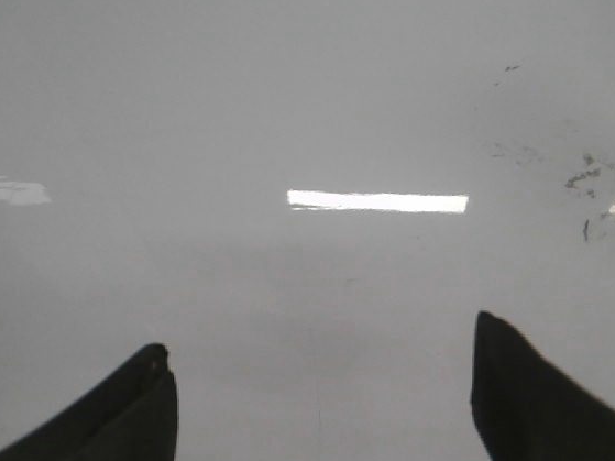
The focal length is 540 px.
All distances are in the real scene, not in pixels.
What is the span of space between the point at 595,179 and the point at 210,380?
0.29 meters

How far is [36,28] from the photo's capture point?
1.235 feet

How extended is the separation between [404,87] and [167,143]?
0.543ft

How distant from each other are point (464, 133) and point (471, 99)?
0.02 m

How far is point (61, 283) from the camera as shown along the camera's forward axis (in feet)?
1.25

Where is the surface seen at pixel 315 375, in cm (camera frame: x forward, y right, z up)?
(37.2, 0.5, -10.0)

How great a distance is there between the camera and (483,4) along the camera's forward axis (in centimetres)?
36.3

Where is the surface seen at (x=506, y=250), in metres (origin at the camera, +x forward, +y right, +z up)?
(0.364, 0.134, -0.013)

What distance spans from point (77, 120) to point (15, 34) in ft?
0.24

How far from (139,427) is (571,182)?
1.125ft

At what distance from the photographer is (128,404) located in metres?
0.09

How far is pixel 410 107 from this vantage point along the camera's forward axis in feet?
1.20

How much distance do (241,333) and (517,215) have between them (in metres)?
0.20

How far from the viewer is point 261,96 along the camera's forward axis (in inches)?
14.55

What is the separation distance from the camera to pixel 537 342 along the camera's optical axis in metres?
0.36

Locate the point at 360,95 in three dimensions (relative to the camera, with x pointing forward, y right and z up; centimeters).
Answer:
(36.7, 3.6, 9.2)

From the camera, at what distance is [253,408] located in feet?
1.23

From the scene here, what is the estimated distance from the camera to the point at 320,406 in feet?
1.22
